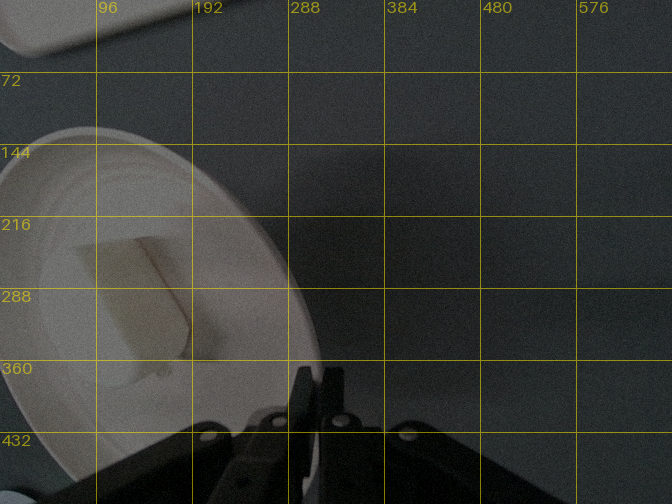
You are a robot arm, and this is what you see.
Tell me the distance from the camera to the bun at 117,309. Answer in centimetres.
16.3cm.
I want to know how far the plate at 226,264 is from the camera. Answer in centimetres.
17.2cm.
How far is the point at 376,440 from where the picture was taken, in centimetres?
11.8cm.
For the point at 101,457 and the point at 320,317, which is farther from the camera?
The point at 320,317.
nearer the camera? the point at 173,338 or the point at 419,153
The point at 173,338.
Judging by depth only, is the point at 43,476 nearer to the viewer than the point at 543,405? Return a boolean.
False
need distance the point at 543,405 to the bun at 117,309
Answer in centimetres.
31.8cm.
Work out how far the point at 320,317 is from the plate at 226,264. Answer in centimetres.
18.8cm.
